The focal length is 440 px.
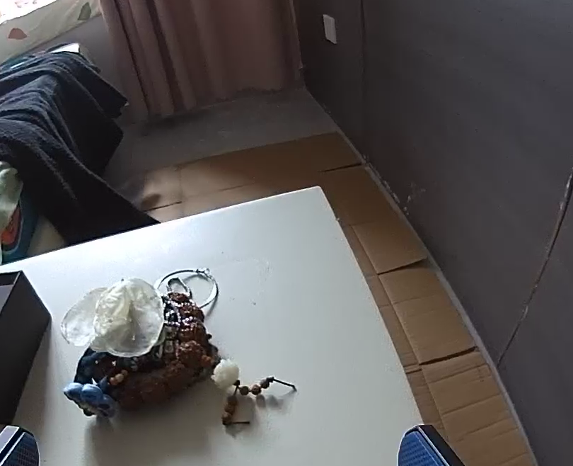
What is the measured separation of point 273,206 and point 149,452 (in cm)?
25.5

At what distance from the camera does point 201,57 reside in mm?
1561

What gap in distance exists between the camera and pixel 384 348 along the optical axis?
0.28m

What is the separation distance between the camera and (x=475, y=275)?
0.78 m

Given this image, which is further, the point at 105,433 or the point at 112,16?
the point at 112,16

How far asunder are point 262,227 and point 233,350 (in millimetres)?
134

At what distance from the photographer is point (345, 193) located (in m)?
1.19

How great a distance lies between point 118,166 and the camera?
4.828 feet

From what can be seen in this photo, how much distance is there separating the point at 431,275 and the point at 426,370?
248 mm

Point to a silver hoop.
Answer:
(192,287)

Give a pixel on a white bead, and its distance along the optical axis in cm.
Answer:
[226, 371], 26.4 cm

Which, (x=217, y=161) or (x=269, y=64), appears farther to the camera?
(x=269, y=64)

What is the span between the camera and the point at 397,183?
109.7 cm

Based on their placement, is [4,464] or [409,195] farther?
[409,195]

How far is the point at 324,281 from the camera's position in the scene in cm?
33.8

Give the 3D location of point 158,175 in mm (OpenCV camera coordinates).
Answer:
(-411, -194, 1383)

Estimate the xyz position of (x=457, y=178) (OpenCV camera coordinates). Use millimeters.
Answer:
(328, -111, 789)

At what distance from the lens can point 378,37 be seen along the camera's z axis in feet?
3.16

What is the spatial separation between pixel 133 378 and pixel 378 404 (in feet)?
0.52
